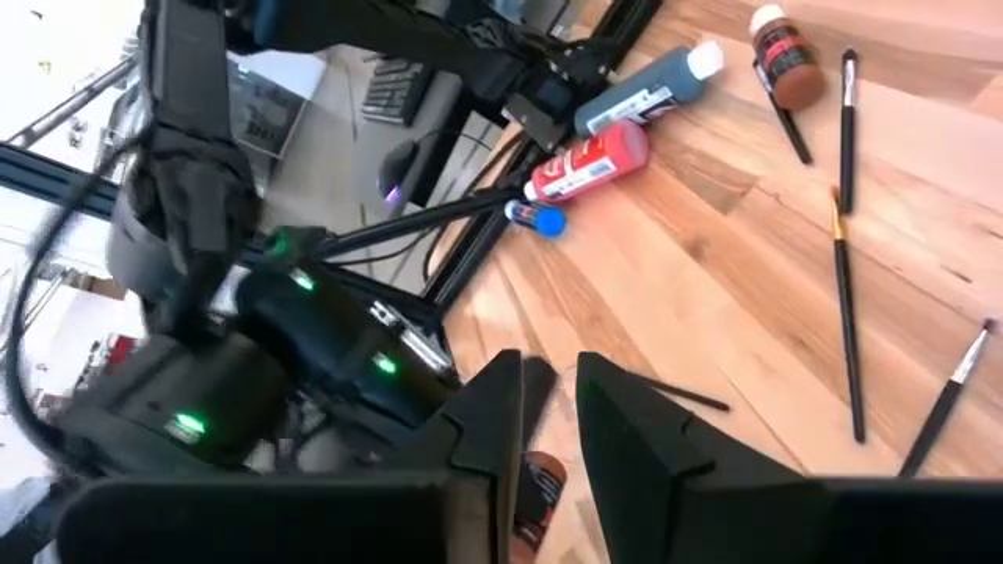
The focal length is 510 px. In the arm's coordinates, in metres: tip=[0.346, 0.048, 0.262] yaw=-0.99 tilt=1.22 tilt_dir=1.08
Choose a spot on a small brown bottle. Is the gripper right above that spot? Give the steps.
Small brown bottle: pixel (785, 57)
Going straight down, the gripper lands at: (977, 521)
Error right in the image ≈ 0.031 m (as if seen from straight overhead; perspective puts the point's pixel left of the landing spot)
Error up in the image ≈ 0.318 m
Image right, in the arm's axes = (cos(yaw), sin(yaw)) = (cos(-0.99), sin(-0.99)) = (0.549, -0.836)
Image up, in the arm's axes = (-sin(yaw), cos(yaw)) = (0.836, 0.549)
Move = error right * image right + error up * image up = 0.031 * (0.549, -0.836) + 0.318 * (0.836, 0.549) = (0.283, 0.149) m
Goal = tip + move = (0.346, 0.048) + (0.283, 0.149) = (0.629, 0.197) m
Distance to move = sqrt(0.283^2 + 0.149^2) = 0.320 m
Lined up (within 0.02 m)? 0.320 >= 0.02, so no
